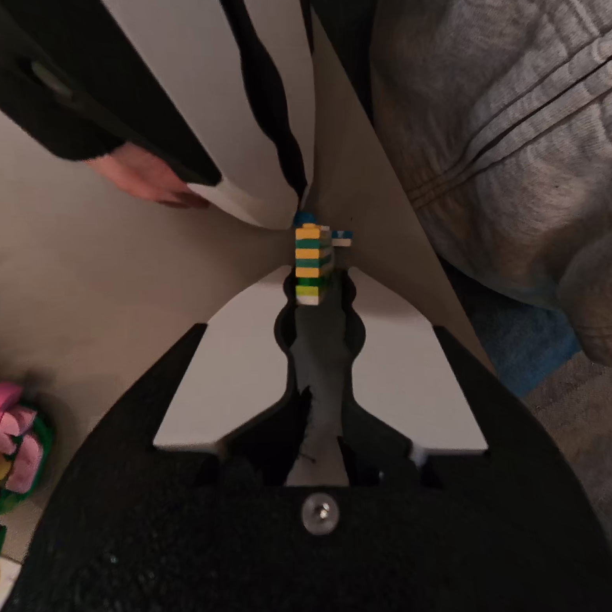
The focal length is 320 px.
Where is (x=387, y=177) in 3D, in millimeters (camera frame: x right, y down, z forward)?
(39, -62, 147)

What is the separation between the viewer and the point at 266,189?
0.099m

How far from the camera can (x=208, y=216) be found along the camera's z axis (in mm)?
143

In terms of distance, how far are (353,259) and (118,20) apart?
113 mm

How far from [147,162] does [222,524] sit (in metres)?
0.087

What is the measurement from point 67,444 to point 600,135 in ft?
0.787

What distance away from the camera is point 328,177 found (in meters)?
0.145

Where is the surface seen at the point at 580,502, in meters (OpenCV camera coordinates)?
(0.048, 0.034, 0.054)

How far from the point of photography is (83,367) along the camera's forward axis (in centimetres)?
14.3

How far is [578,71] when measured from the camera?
3.77 inches

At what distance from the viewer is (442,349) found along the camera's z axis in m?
0.086

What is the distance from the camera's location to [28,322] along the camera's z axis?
0.140 m

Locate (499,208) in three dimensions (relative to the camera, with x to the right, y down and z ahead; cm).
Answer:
(9.9, -5.0, 15.4)

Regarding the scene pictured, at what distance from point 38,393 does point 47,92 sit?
132 millimetres

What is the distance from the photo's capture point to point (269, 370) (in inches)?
3.17

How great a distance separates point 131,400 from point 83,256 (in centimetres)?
9.7

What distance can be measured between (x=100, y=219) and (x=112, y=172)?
0.060 m

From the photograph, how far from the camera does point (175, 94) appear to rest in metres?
0.065
